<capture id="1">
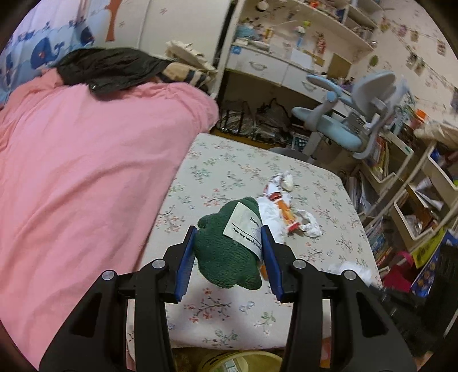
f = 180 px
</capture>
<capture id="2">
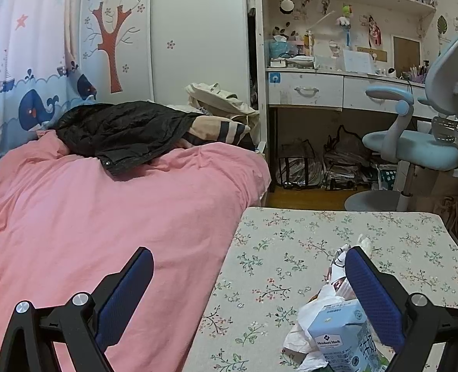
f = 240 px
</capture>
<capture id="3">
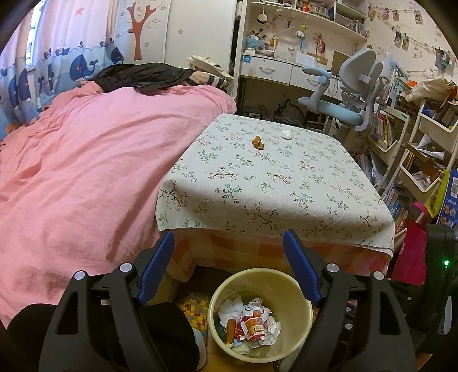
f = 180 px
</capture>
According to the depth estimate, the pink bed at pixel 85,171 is 218 mm from the camera.
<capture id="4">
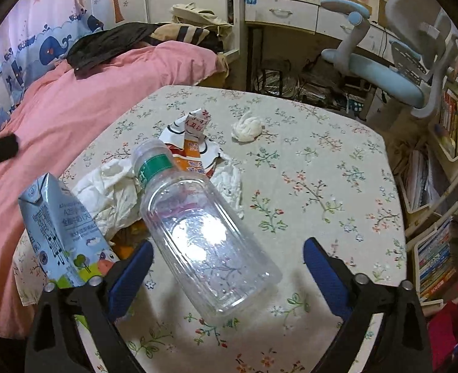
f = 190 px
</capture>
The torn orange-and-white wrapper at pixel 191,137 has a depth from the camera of 215 mm.
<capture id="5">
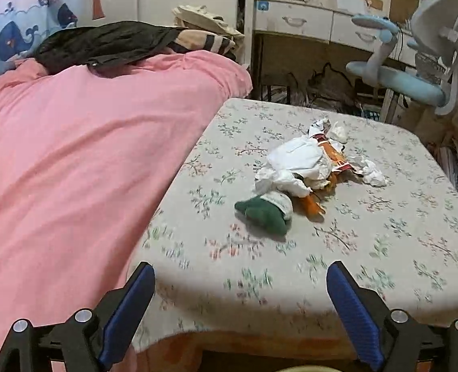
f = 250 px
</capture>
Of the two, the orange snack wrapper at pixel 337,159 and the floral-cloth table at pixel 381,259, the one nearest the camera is the floral-cloth table.
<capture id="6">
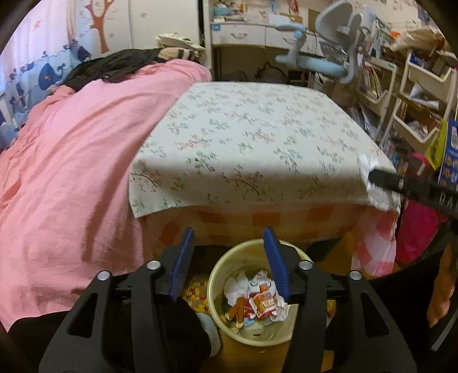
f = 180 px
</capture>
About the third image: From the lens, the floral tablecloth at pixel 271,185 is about 314 mm away.
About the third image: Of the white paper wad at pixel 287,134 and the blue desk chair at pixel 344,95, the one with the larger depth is the blue desk chair.
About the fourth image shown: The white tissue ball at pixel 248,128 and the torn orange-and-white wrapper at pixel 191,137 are 86 mm apart.
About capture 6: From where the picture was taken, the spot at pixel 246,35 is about 982 mm away.
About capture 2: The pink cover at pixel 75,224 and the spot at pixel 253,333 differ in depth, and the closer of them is the spot at pixel 253,333.
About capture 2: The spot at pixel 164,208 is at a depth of 481 mm.
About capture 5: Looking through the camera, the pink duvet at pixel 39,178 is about 236 mm away.
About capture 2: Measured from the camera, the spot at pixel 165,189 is 567 mm away.
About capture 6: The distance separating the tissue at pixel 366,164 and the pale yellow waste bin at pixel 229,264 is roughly 311 mm.
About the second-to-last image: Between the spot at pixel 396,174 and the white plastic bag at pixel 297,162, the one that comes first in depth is the white plastic bag at pixel 297,162.
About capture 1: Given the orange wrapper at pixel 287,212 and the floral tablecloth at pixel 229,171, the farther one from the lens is the floral tablecloth.
